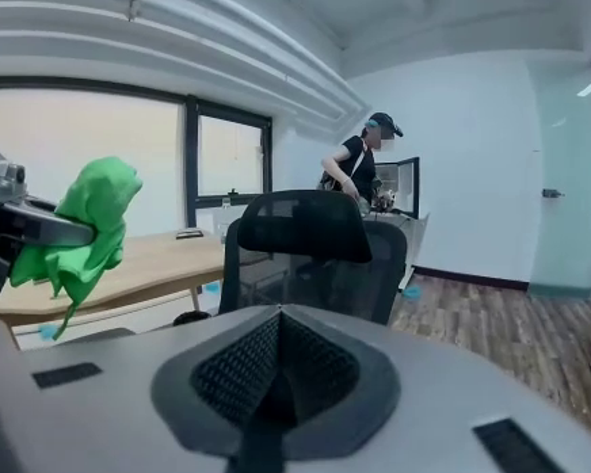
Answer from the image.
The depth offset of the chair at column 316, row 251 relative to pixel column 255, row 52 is -57.8 cm.
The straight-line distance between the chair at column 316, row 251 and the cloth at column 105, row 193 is 44.6 cm.
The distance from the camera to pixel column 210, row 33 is 82.8 cm.
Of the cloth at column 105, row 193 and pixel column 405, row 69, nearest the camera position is the cloth at column 105, row 193.
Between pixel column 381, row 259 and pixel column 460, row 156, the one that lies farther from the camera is pixel column 460, row 156.
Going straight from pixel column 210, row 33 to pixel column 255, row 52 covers 37.1 cm.
